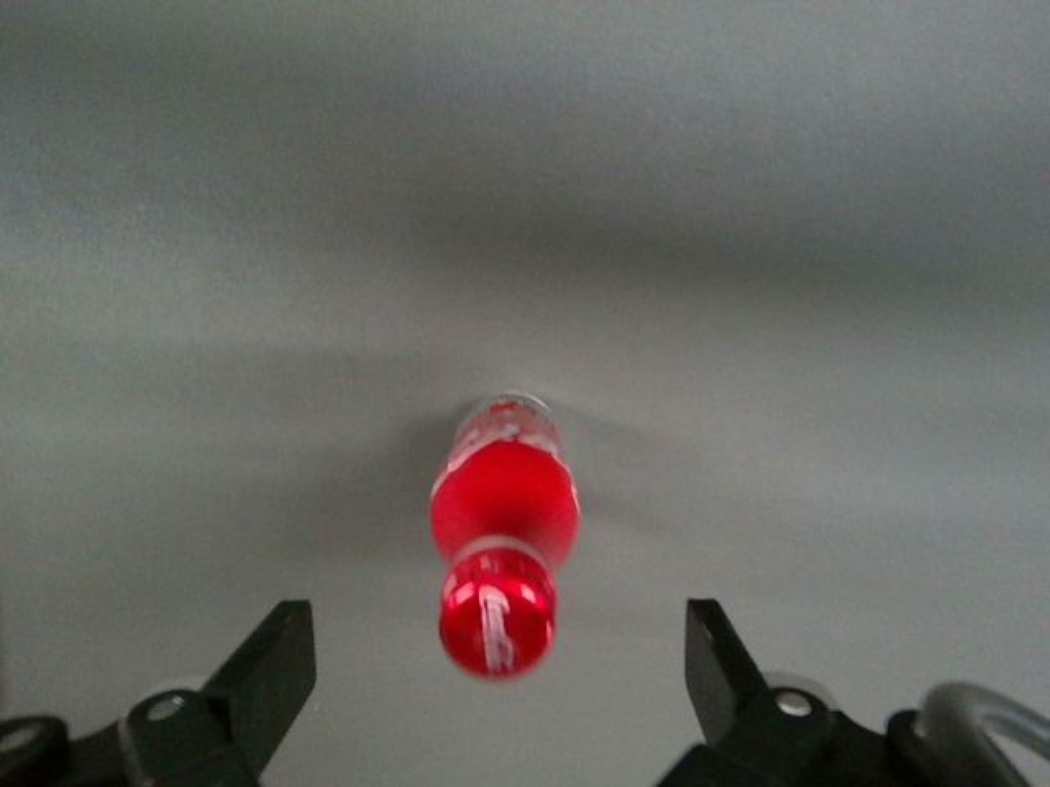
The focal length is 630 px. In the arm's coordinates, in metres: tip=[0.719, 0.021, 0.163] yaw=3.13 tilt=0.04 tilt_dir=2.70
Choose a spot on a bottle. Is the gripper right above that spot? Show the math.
Bottle: at (501, 500)
Going straight down, the gripper lands at: (492, 611)
Gap right in the picture ~ 0.002 m
Gap up in the picture ~ 0.019 m
Picture right, in the arm's axes = (cos(yaw), sin(yaw)) = (cos(3.13), sin(3.13)) = (-1.000, 0.012)
Picture up, in the arm's axes = (-sin(yaw), cos(yaw)) = (-0.012, -1.000)
Move = gap right * picture right + gap up * picture up = 0.002 * (-1.000, 0.012) + 0.019 * (-0.012, -1.000) = (-0.002, -0.019) m
Goal = tip + move = (0.719, 0.021) + (-0.002, -0.019) = (0.717, 0.002) m
Length of the move = sqrt((-0.002)**2 + (-0.019)**2) = 0.019 m
Lined up (within 0.02 m)? 0.019 < 0.02, so yes
